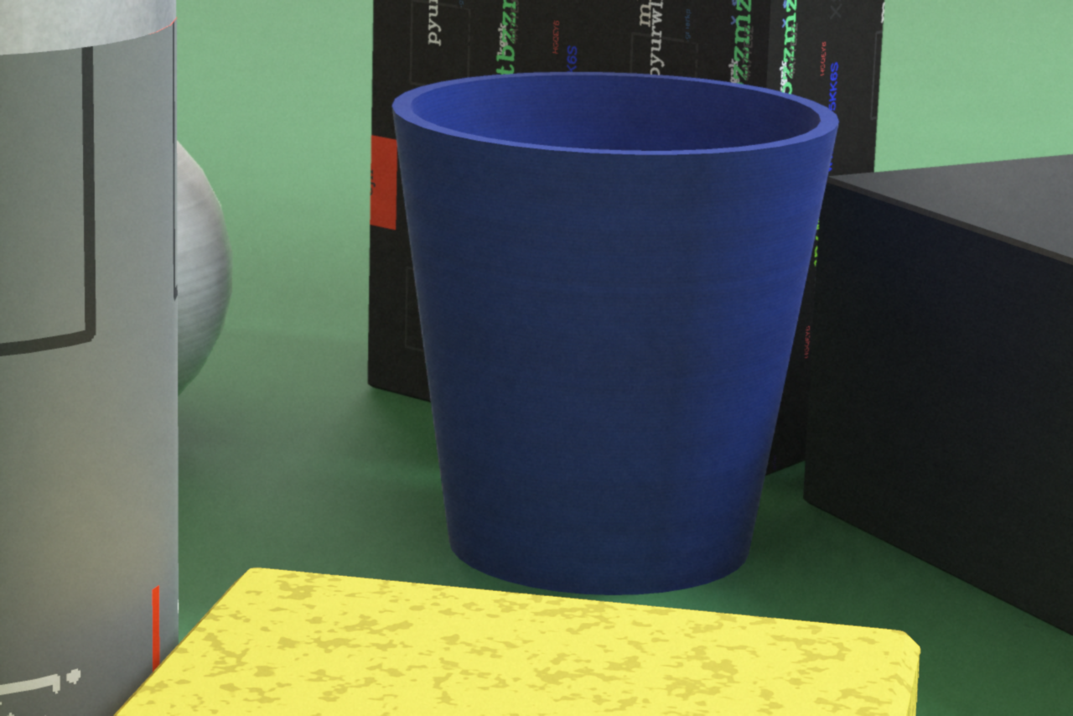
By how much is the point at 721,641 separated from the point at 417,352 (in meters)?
0.212

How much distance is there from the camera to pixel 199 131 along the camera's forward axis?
858 mm

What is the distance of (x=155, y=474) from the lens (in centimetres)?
38.7

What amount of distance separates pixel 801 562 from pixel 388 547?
7.2 centimetres

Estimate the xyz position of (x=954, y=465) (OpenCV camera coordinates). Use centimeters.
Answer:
(7.1, 1.8, 49.2)

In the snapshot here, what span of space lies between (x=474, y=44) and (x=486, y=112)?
0.174 feet

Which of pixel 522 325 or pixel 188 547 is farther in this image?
pixel 188 547

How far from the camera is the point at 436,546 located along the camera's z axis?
504 millimetres

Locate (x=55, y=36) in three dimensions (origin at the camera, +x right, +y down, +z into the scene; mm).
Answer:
(-59, -39, 356)

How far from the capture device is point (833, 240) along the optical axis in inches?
20.30

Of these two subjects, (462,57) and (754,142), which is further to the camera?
(462,57)

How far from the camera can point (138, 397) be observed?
380 mm

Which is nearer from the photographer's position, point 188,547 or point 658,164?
point 658,164

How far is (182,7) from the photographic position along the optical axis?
108.9 cm

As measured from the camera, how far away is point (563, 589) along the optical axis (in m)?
0.483

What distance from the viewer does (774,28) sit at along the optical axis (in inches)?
20.49

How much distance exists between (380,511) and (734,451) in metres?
0.074

